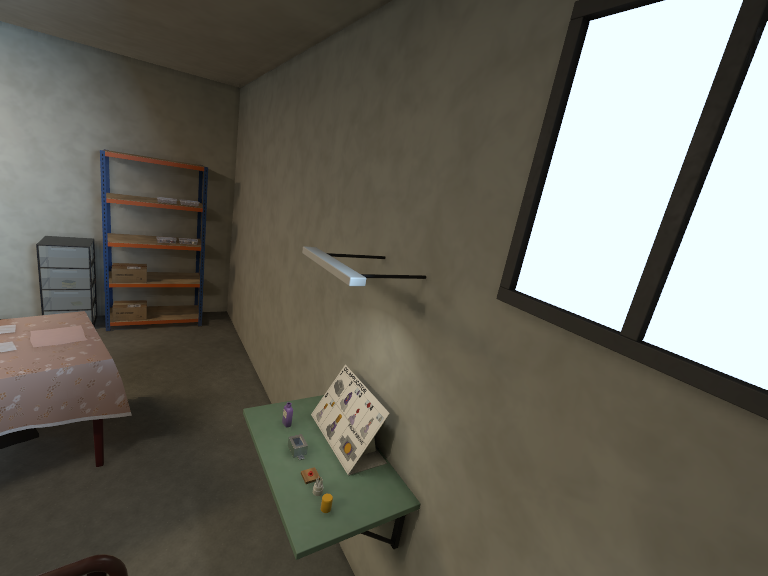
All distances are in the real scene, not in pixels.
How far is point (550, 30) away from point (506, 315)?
77.7cm

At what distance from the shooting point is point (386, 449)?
1.646 m

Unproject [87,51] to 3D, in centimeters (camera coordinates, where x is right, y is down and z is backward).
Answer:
(-276.3, -220.4, -343.7)

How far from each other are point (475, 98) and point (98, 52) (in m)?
4.086

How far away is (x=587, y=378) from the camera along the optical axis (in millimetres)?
897

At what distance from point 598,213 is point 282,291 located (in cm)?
241.5

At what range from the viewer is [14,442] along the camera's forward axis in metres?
2.319

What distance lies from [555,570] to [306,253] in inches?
49.85

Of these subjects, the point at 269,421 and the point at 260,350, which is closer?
the point at 269,421

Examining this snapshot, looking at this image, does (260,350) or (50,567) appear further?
(260,350)

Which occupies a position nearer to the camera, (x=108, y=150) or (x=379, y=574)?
(x=379, y=574)

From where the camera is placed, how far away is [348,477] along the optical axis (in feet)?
4.920

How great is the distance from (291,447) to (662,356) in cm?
137.4

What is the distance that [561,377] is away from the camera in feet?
3.125

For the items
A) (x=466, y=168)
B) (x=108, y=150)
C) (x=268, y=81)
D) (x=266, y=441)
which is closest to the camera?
(x=466, y=168)

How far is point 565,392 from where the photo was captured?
944 mm

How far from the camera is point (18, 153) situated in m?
3.414

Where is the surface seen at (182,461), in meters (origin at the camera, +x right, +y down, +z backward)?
(-1.314, 1.131, -2.405)

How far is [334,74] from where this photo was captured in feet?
6.862

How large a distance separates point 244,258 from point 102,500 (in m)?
2.461

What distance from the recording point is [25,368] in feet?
6.152

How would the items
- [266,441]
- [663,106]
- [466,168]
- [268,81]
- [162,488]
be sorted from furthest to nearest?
[268,81], [162,488], [266,441], [466,168], [663,106]

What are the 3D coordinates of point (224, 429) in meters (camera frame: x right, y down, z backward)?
(-1.190, 1.056, -2.753)
